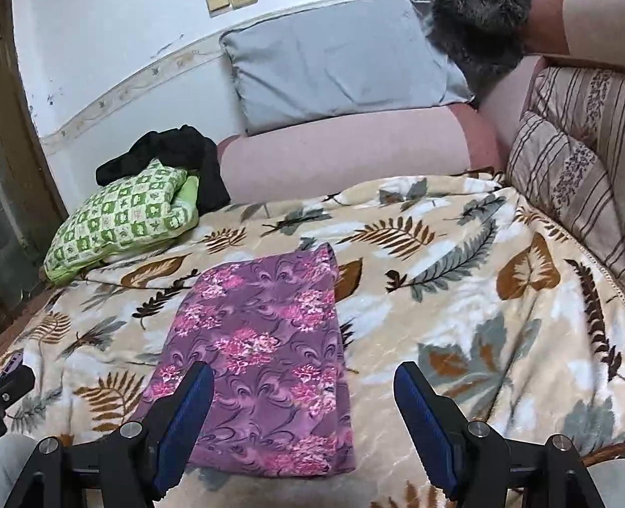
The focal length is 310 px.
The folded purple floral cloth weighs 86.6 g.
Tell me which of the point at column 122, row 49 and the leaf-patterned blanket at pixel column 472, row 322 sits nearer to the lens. The leaf-patterned blanket at pixel column 472, row 322.
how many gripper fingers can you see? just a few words Two gripper fingers
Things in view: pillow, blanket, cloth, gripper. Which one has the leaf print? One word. Blanket
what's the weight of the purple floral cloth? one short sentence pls The purple floral cloth weighs 86.6 g.
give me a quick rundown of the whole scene A bed or sofa-like surface is covered with a cream blanket printed with leaves, and a purple and pink floral cloth lies folded on it. Around the edges are a green and white pillow with a black cloth behind it, a blue-grey pillow on a pink bolster, and striped cushions on the right. Two dark gripper fingers reach in from the bottom.
